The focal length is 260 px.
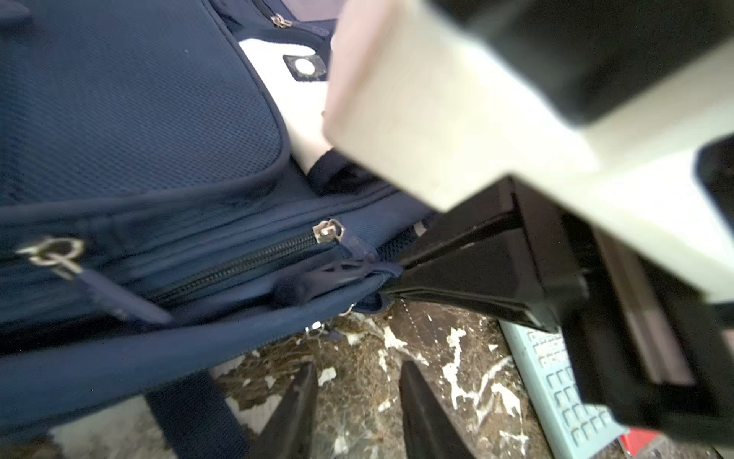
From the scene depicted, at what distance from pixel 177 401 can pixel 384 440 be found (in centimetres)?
10.5

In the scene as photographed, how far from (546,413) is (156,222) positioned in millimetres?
254

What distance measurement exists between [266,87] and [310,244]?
8.4 centimetres

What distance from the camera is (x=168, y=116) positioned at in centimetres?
10.8

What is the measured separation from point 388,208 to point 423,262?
47 mm

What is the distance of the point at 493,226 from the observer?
0.301ft

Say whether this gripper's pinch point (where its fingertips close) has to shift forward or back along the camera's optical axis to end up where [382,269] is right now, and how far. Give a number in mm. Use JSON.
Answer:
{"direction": "forward", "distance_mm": 25}

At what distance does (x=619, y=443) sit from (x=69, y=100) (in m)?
0.396

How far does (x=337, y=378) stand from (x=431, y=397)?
8.6 cm

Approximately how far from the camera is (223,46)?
14.0 centimetres

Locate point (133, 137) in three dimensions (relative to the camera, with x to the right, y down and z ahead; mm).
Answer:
(-86, -33, 98)

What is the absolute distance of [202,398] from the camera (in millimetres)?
115

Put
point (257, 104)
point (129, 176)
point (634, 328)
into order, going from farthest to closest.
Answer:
point (257, 104) → point (129, 176) → point (634, 328)

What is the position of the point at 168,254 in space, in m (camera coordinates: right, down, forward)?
(-0.068, 0.008, 0.092)

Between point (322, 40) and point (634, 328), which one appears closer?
point (634, 328)

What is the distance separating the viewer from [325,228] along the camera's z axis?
0.125m

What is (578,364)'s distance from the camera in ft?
0.299

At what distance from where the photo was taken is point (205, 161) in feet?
0.346

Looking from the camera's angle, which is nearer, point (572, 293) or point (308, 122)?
point (572, 293)

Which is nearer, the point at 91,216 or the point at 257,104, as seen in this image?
the point at 91,216

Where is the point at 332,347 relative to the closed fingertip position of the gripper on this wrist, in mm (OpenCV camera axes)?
(-14, 15, 58)

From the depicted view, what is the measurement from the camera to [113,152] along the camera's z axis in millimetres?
93

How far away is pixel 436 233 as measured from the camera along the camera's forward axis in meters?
0.110

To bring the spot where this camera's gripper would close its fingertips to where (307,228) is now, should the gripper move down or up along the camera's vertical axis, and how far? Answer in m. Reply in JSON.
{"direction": "up", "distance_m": 0.051}

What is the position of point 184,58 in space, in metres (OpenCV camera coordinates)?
(-0.084, -0.078, 0.125)

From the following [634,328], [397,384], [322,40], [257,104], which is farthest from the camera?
[322,40]

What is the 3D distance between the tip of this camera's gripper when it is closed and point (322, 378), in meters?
0.059
